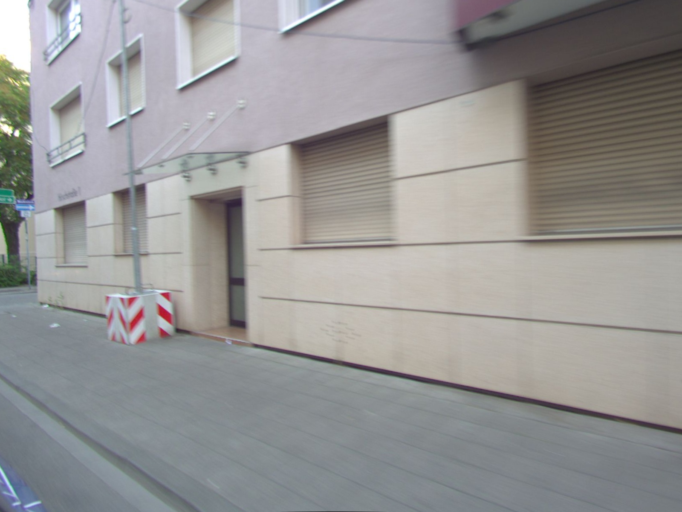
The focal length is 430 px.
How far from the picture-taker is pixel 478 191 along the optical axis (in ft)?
12.7

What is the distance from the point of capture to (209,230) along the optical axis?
7.36m

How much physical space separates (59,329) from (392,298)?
7.65m

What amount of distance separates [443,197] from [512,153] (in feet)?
2.40

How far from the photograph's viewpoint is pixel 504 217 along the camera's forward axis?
3.74 m

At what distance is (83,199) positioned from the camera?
10333mm

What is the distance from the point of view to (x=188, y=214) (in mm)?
7184

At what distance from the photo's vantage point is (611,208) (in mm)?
3494

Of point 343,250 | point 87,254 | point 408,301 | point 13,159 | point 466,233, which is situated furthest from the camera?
point 13,159

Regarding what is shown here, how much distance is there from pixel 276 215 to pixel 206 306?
2.57 meters

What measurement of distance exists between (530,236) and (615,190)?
732mm

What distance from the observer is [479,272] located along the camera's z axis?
3.90 metres

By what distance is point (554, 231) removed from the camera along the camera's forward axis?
11.4 feet

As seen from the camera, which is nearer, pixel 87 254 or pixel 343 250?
pixel 343 250

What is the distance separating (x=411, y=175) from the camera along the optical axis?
433 centimetres

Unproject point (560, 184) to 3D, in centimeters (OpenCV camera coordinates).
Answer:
(191, -61, 374)

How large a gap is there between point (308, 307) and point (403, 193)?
1.88m

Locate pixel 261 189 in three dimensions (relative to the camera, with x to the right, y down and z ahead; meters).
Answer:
(-1.10, -0.89, 5.88)

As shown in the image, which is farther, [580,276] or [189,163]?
[189,163]

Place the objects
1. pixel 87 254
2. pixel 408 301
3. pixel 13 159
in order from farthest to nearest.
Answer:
pixel 13 159 → pixel 87 254 → pixel 408 301

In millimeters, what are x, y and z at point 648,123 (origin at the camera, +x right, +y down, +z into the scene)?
(2373, -994, 3313)

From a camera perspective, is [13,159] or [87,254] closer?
[87,254]

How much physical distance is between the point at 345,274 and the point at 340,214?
2.57ft
